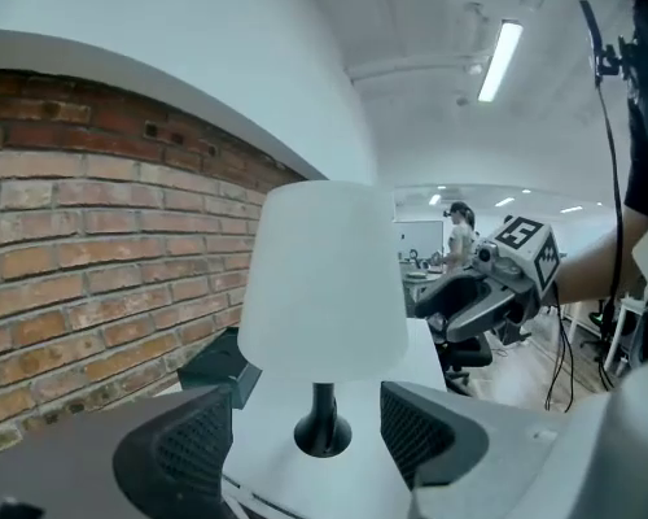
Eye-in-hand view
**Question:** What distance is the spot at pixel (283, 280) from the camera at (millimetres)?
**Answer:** ~171 millimetres.

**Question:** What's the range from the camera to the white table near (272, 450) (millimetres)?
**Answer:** ~221 millimetres.

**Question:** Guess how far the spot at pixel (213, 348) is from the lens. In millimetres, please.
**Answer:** ~413 millimetres.

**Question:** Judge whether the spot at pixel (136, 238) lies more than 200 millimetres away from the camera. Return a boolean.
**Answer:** True

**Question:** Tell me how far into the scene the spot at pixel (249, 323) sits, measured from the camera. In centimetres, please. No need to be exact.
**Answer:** ~18 centimetres.

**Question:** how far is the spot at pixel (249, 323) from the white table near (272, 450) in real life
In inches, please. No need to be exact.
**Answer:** ~10 inches.

